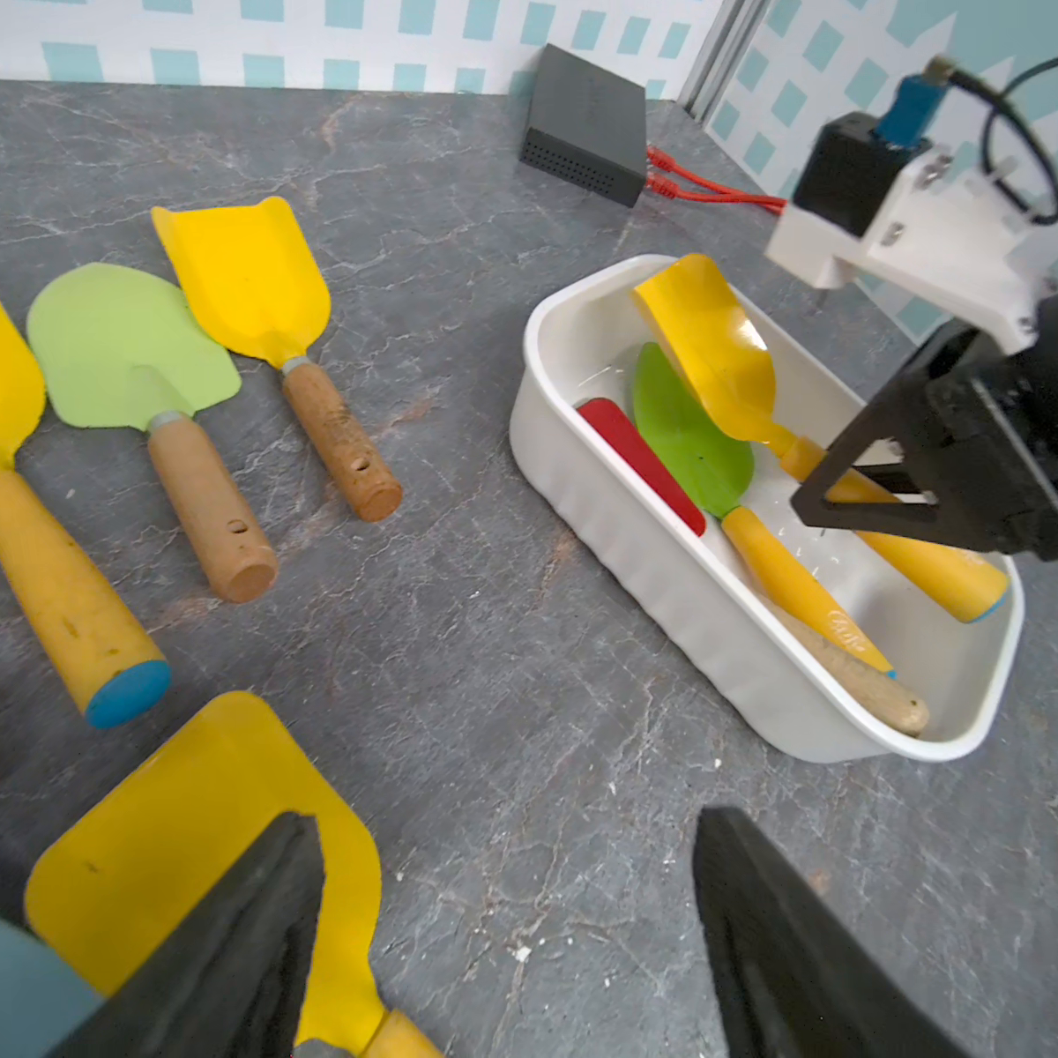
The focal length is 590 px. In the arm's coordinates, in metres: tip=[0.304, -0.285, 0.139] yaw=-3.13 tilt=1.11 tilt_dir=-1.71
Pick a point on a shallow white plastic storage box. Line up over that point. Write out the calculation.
Shallow white plastic storage box: pixel (681, 575)
Going straight down, the gripper lands at: (388, 907)
Error right in the image ~ 0.104 m
Error up in the image ~ 0.110 m
Image right, in the arm's axes = (cos(yaw), sin(yaw)) = (cos(-3.13), sin(-3.13)) = (-1.000, -0.012)
Image up, in the arm's axes = (-sin(yaw), cos(yaw)) = (0.012, -1.000)
Move = error right * image right + error up * image up = 0.104 * (-1.000, -0.012) + 0.110 * (0.012, -1.000) = (-0.103, -0.111) m
Target = tip + move = (0.304, -0.285) + (-0.103, -0.111) = (0.201, -0.396) m
Length of the move = sqrt((-0.103)**2 + (-0.111)**2) = 0.151 m
Lined up before moving (within 0.02 m)? 0.151 >= 0.02, so no
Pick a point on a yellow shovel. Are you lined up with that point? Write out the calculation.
Yellow shovel: pixel (253, 284)
Going straight down, the gripper lands at: (388, 907)
Error right in the image ~ -0.097 m
Error up in the image ~ 0.245 m
Image right, in the arm's axes = (cos(yaw), sin(yaw)) = (cos(-3.13), sin(-3.13)) = (-1.000, -0.012)
Image up, in the arm's axes = (-sin(yaw), cos(yaw)) = (0.012, -1.000)
Move = error right * image right + error up * image up = -0.097 * (-1.000, -0.012) + 0.245 * (0.012, -1.000) = (0.100, -0.244) m
Target = tip + move = (0.304, -0.285) + (0.100, -0.244) = (0.404, -0.529) m
Length of the move = sqrt(0.100**2 + (-0.244)**2) = 0.264 m
Lined up (within 0.02 m)? 0.264 >= 0.02, so no
